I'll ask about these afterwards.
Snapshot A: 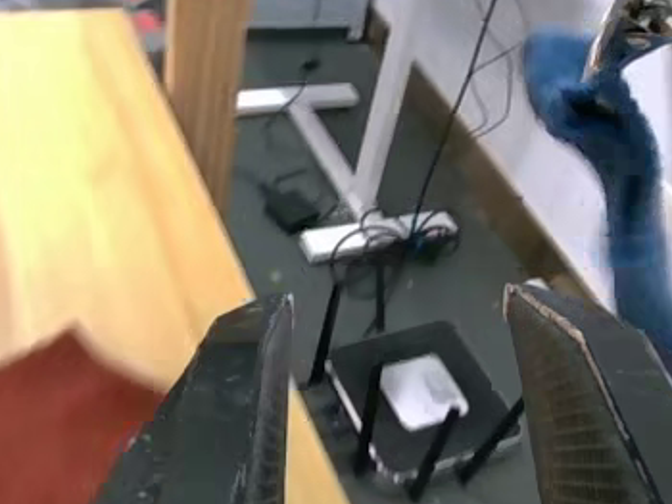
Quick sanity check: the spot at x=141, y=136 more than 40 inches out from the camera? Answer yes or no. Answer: no
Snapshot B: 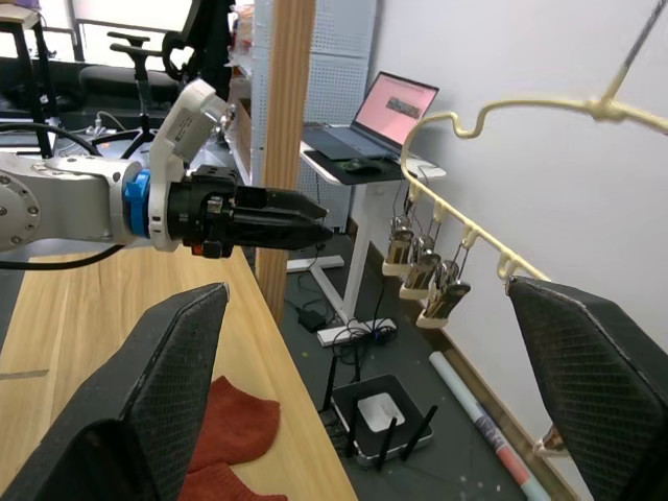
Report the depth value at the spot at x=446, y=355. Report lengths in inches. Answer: ~54.7 inches
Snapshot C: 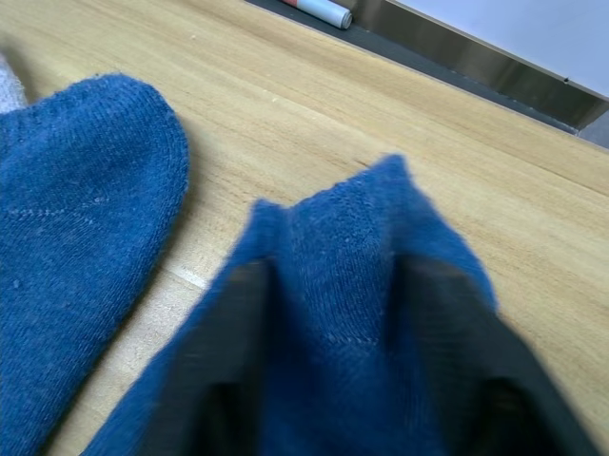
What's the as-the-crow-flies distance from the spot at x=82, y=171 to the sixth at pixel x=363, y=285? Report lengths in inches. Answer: ~3.5 inches
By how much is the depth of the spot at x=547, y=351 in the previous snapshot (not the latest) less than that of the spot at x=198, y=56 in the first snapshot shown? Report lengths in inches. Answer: 16.1 inches
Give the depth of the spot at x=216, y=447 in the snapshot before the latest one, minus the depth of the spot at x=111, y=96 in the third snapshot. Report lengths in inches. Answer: 9.9 inches
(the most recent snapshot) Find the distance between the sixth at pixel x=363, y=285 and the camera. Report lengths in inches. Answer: ~3.4 inches
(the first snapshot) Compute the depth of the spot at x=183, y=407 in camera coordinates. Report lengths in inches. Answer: ~2.9 inches
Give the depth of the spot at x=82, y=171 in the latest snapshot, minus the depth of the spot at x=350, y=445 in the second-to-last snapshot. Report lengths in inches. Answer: -35.5 inches
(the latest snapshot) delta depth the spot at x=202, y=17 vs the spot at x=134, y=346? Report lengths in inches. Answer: ~2.1 inches
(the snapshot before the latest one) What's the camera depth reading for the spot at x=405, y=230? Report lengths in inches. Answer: ~11.5 inches
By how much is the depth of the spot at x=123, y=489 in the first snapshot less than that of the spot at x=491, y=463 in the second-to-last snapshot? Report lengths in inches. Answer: 39.9 inches
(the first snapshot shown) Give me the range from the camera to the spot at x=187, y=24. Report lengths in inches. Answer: ~19.1 inches
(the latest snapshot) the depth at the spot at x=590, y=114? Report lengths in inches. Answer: ~33.0 inches
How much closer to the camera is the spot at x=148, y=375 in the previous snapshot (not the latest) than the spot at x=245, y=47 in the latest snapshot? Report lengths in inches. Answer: 3.5 inches
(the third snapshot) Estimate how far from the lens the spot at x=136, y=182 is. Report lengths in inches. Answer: ~4.5 inches
